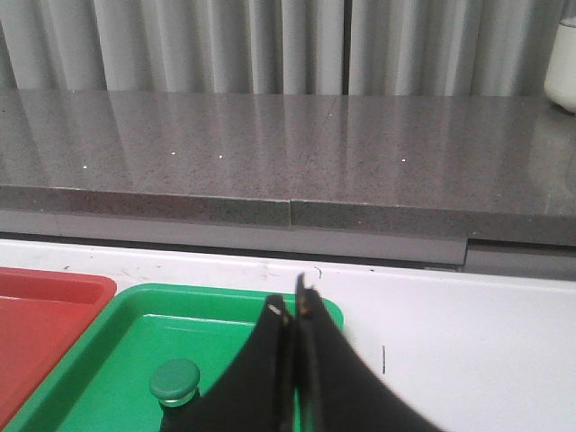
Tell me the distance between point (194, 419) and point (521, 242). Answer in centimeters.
Looks like 58 cm.
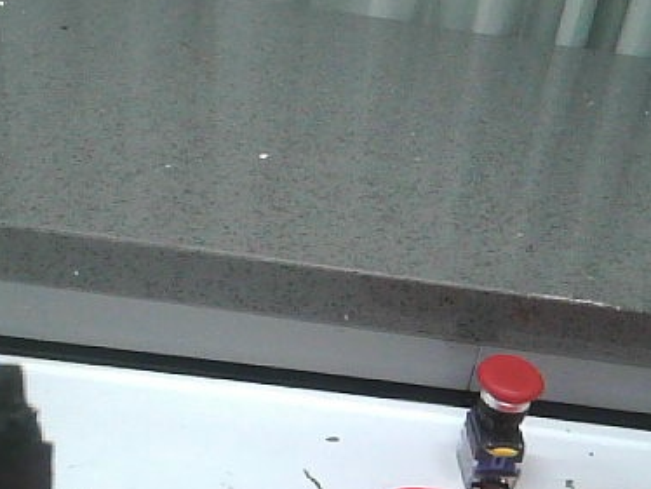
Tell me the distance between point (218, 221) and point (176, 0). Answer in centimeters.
Looks like 57 cm.
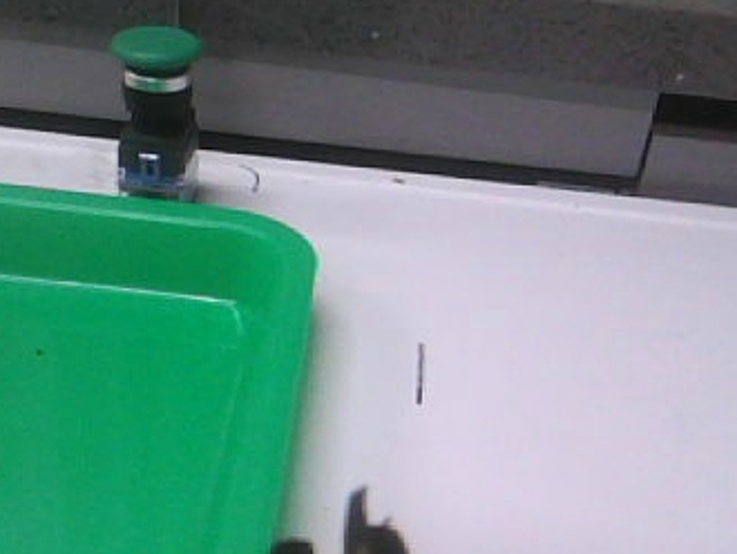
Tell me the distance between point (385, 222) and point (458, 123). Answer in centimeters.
Looks like 7 cm.
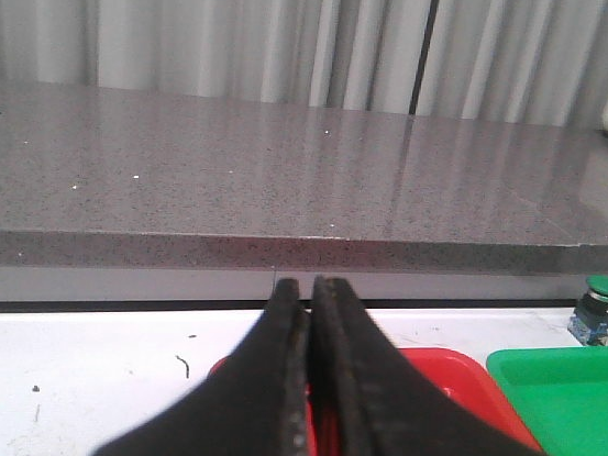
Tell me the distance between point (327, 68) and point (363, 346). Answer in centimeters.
Looks like 116 cm.
